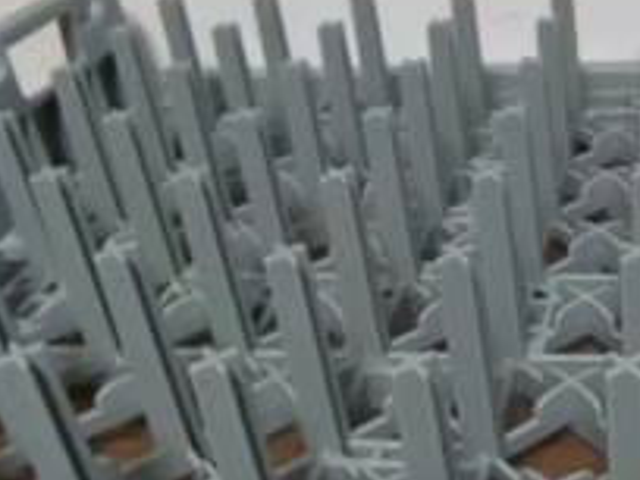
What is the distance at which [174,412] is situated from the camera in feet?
1.16

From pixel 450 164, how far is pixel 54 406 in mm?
275

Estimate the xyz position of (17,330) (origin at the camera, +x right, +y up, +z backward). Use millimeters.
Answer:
(-107, -34, -418)

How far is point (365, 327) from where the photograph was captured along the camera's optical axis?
38.6 centimetres

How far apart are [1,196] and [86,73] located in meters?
0.10

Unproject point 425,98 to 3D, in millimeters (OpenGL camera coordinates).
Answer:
(54, 71, -518)

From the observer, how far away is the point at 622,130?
516mm

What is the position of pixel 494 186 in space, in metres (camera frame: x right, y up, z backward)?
(0.058, 0.018, -0.340)

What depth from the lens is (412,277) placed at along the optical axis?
0.43m

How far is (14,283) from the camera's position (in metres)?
0.49

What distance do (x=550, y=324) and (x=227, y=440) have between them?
15.2 centimetres

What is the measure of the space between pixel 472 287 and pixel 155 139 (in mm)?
335

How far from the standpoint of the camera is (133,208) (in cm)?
50.5

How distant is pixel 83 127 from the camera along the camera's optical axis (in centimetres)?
58.3

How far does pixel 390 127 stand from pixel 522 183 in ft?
0.21

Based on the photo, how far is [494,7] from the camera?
0.58m

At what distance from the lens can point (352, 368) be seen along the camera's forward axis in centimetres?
38.7

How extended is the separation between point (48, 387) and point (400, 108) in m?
0.32
